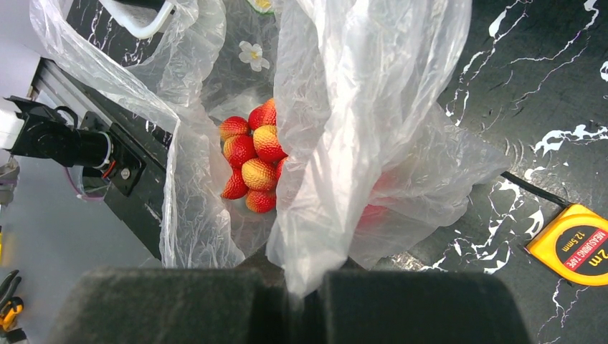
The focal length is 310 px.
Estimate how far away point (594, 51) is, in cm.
27.0
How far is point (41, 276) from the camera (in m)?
0.636
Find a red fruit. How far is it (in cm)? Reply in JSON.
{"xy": [239, 150], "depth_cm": 33.7}
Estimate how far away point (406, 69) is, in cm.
10.4
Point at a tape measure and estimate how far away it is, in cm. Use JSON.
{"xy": [568, 245], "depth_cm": 25.3}
